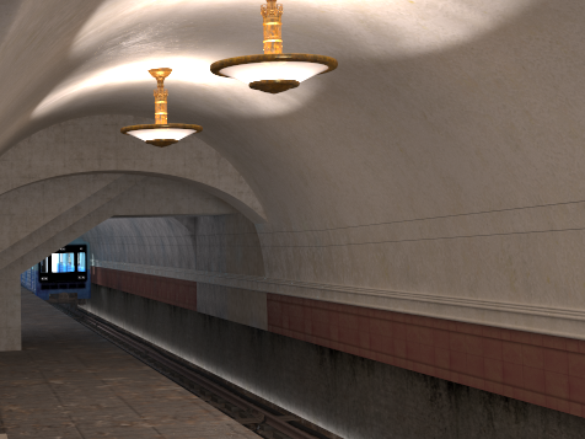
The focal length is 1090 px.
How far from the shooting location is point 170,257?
90.6ft

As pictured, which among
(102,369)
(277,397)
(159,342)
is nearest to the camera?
(102,369)

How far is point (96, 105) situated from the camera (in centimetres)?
1611

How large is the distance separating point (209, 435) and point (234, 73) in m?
4.07

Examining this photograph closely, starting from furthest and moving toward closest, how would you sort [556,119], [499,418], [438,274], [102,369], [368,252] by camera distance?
[102,369]
[368,252]
[438,274]
[499,418]
[556,119]

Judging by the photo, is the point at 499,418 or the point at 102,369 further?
the point at 102,369

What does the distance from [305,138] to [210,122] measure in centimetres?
265

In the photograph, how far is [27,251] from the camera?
18852 mm

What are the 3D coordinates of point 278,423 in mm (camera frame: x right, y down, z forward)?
(-228, 3049, 16643)

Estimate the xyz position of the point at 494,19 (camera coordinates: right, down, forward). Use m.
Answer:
(1.55, -1.55, 8.49)

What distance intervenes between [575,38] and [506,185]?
8.69ft

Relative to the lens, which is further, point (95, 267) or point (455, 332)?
point (95, 267)

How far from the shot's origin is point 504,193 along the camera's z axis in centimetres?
1062

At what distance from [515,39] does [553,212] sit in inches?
77.2

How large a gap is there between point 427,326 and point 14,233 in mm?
8118

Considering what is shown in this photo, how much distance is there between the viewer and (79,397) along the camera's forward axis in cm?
1352

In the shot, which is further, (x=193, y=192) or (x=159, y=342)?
(x=159, y=342)

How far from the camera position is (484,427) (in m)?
11.9

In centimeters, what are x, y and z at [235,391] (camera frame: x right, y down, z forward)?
(-109, 324, 2083)

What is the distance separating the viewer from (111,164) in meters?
17.7

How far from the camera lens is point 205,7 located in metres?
9.68

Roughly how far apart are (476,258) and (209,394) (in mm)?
10191

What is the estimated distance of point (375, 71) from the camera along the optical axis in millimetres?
10894
